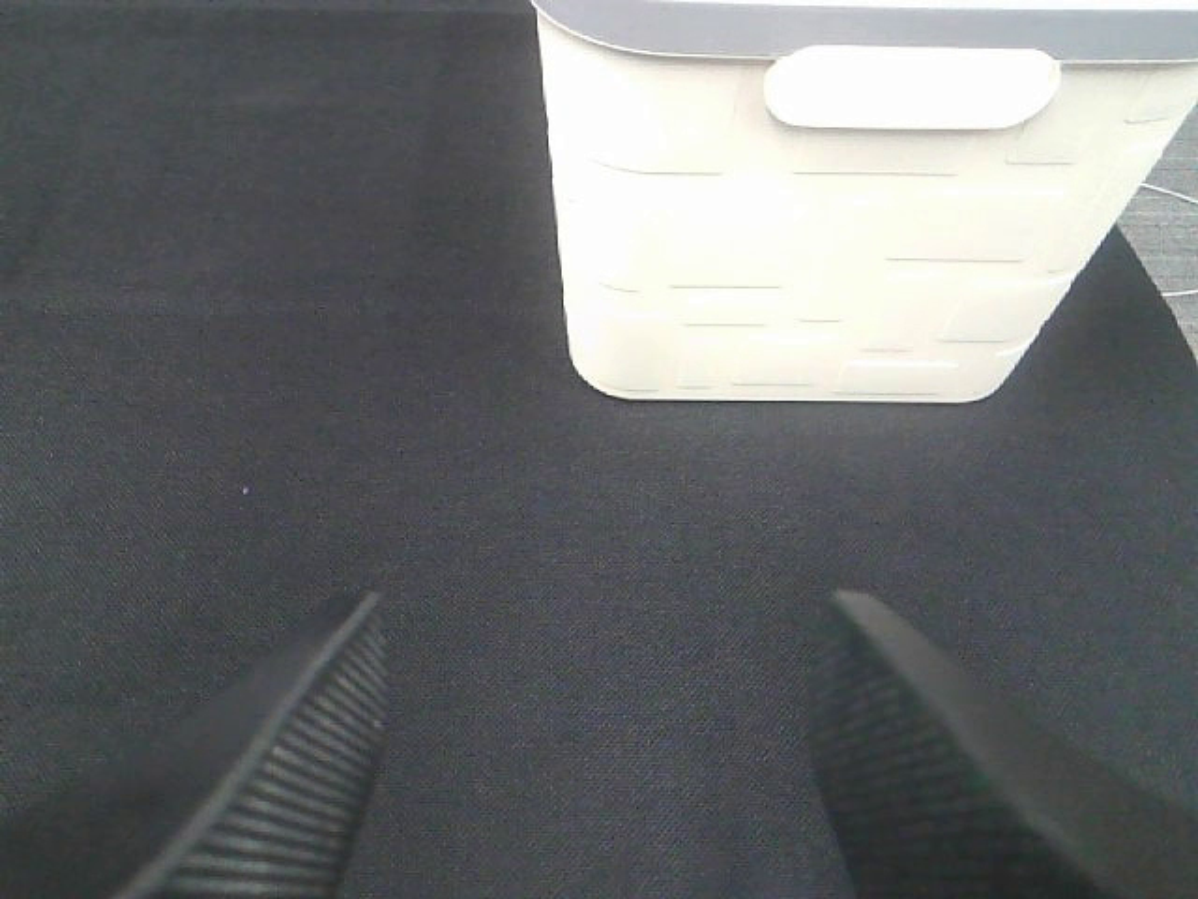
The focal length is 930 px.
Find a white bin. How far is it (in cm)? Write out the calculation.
Pixel: (841, 244)
Edges: (555, 201), (1129, 201)
Apparent size = 1129 - 555 = 574 px
True size ≈ 21.4 cm
Distance = focal length · true size / apparent size = 930 · 21.4 / 574 = 34.7 cm
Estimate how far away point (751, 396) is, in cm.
44.5
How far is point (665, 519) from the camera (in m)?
0.408
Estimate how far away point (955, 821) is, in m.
0.087
